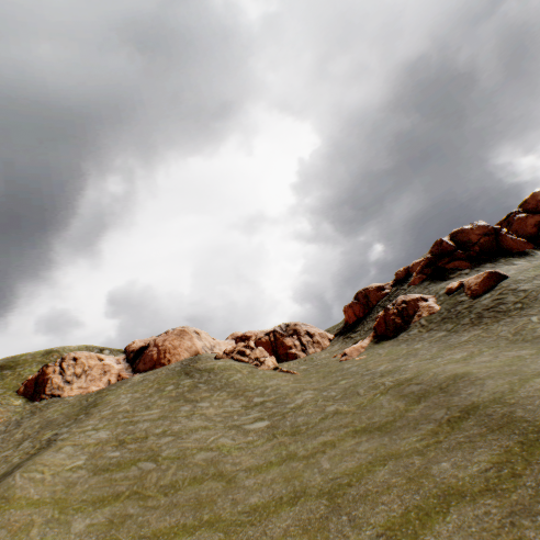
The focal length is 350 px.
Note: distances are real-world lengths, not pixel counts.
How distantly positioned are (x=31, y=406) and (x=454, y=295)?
149 ft

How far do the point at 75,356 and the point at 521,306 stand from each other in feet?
168

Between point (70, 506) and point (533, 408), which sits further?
point (70, 506)

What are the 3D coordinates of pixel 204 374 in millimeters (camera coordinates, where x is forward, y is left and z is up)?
(31819, 6038, -9587)

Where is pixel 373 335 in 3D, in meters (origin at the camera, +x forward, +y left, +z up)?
(34.65, -9.95, -6.37)

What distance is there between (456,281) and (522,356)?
61.7ft

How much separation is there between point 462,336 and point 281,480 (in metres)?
16.5

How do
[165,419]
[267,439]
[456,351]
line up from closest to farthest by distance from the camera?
1. [267,439]
2. [456,351]
3. [165,419]

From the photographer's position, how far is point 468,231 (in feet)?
125

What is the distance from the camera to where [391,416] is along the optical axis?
14480 millimetres

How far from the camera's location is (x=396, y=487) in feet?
30.8

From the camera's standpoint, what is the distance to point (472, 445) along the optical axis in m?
9.89

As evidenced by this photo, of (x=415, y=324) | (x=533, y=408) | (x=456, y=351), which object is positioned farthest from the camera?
(x=415, y=324)

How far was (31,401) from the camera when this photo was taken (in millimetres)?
42243

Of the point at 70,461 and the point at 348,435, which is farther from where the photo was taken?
the point at 70,461

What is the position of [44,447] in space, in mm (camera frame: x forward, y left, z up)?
(21855, 14469, -11360)

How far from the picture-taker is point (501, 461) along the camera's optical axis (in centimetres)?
859

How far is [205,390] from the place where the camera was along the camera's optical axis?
27841 mm

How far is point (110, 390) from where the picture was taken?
36.3 metres

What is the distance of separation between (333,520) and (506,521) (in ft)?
13.0

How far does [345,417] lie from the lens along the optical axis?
16434 millimetres

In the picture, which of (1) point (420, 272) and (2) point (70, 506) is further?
(1) point (420, 272)

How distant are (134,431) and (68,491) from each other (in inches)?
263
